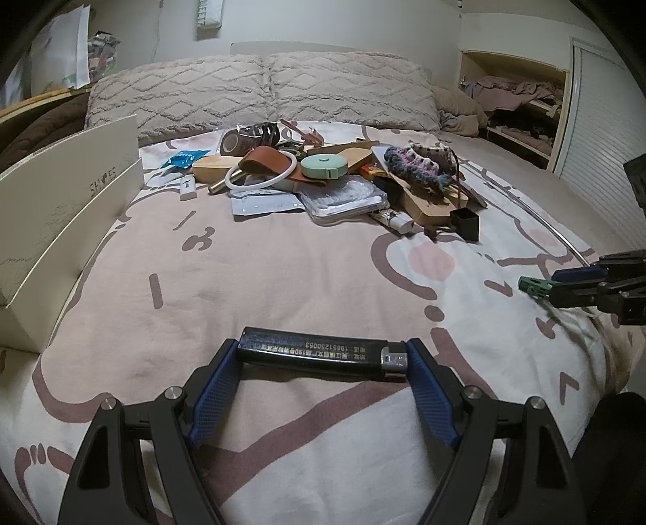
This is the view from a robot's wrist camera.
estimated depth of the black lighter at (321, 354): 10.5 centimeters.
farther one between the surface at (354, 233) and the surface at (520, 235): The surface at (520, 235).
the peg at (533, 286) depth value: 14.2 centimeters.
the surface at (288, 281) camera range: 15.3 centimeters.
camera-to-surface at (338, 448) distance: 8.1 centimeters.
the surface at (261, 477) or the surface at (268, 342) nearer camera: The surface at (261, 477).
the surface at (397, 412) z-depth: 9.3 centimeters.
